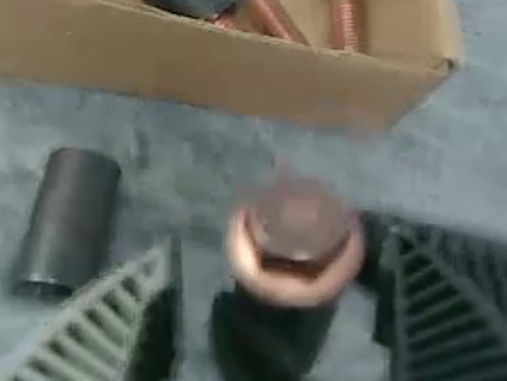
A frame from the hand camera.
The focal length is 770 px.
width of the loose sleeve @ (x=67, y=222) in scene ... 1.6 cm.
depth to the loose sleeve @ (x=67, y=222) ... 15.2 cm.
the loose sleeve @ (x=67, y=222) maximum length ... 3.2 cm.
